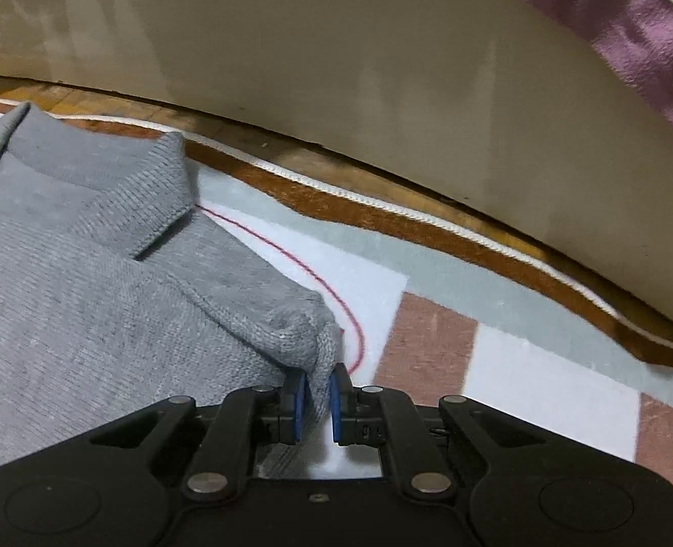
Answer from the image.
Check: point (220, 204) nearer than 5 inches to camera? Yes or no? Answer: No
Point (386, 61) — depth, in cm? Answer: 18.8 centimetres or so.
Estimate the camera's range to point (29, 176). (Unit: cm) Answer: It's about 20.8 centimetres away.
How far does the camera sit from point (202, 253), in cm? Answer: 18.9 centimetres.
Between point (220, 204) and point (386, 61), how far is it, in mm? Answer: 131 millimetres or so.
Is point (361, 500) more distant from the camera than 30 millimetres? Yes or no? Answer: Yes
